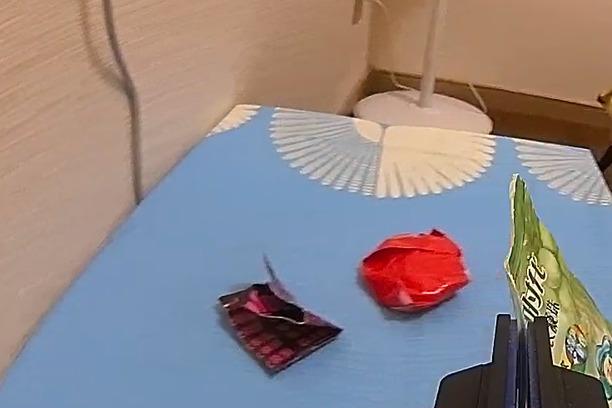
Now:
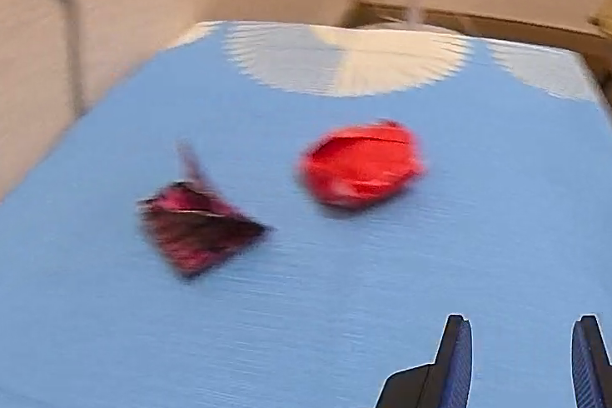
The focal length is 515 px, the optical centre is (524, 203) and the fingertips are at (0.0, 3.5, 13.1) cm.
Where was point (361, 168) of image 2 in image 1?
[416, 278]
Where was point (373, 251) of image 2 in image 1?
[432, 354]
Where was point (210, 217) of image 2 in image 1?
[294, 323]
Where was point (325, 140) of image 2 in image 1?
[380, 248]
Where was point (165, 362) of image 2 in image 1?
out of view
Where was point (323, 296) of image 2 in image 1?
[391, 392]
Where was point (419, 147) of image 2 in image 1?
[463, 258]
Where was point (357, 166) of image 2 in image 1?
[412, 275]
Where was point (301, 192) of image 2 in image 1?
[363, 297]
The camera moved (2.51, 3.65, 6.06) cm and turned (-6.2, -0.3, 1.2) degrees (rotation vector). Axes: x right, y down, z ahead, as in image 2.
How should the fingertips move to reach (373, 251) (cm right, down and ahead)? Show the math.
Same point in image 1: (432, 354)
Lens distortion: small
Corrected for the turn = (432, 354) rotated by (6.2, 0.3, -1.2) degrees = (440, 297)
Parallax in x = 440 − 373 = 67 px
Pixels from centre = 440 − 524 = -84 px
Depth = (focal length × move right − pixels from centre × move ahead) / parallax = (515 × 2.51 − (-84) × 6.06) / 67 = (1292.65 − (-509.04)) / 67 = 1801.69 / 67 = 26.9 cm
Right of the camera ≈ -8.1 cm
Down from the camera ≈ 2.6 cm
Offset = (right, down, depth) − fingertips = (-8.1, 2.6, 26.9) − (0.0, 3.5, 13.1) = (-8.1, -0.9, 13.8) cm
Between the fingers? no
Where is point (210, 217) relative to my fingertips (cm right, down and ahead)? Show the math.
Same point in image 1: (294, 323)
Lens distortion: too large to triangulate
Depth ≈ 25.6 cm
Right of the camera ≈ -18.0 cm
Down from the camera ≈ 0.8 cm
Offset = (right, down, depth) − fingertips = (-18.0, 0.8, 25.6) − (0.0, 3.5, 13.1) = (-18.0, -2.7, 12.5) cm
Between the fingers? no
